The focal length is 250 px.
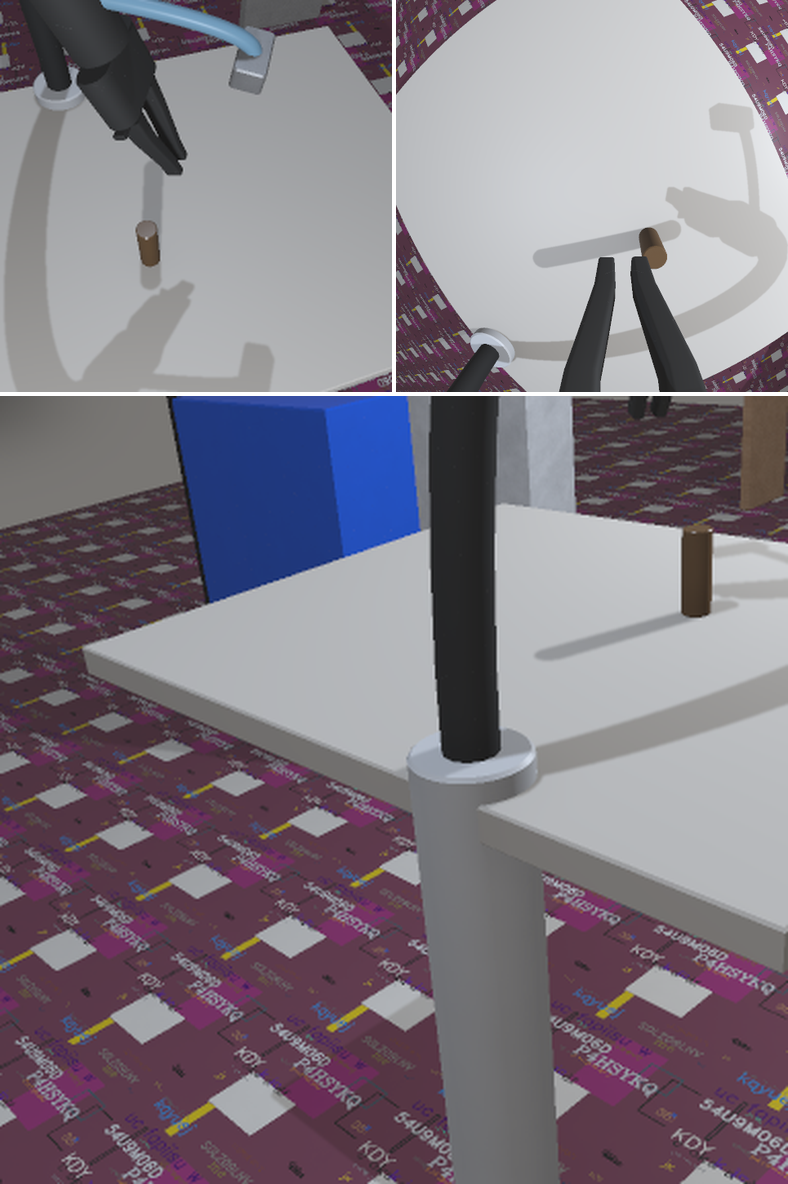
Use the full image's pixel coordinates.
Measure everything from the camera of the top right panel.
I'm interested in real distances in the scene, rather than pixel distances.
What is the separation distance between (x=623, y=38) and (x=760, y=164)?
10.30 inches

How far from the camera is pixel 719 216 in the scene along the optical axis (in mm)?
309

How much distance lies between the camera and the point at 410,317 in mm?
1411

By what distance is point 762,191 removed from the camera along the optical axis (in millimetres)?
295

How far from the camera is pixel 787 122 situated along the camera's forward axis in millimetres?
913

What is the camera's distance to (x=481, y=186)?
349 mm

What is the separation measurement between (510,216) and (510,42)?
0.27m

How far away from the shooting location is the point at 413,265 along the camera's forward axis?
131.4cm

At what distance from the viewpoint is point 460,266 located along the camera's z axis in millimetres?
376

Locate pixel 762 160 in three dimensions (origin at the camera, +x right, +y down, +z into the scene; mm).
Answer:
(240, -51, 289)

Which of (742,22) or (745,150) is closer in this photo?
(745,150)

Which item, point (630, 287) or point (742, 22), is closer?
point (630, 287)

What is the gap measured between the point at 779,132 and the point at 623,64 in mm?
1073

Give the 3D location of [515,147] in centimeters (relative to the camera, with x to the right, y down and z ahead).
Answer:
(-10.8, -6.8, 33.4)

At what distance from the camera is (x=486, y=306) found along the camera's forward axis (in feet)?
1.25

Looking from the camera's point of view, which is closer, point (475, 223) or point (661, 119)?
point (661, 119)

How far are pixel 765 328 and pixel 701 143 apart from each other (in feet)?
1.14
